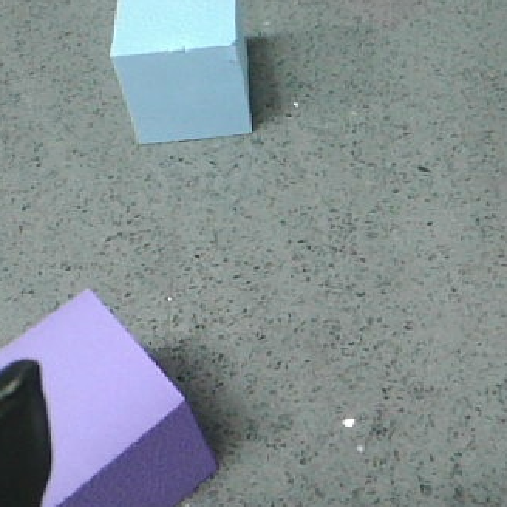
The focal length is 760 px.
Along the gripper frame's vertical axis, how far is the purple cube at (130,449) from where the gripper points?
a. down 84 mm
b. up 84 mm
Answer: a
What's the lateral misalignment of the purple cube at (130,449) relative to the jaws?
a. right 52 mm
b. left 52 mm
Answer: b
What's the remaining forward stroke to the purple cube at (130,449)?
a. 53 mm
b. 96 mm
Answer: b
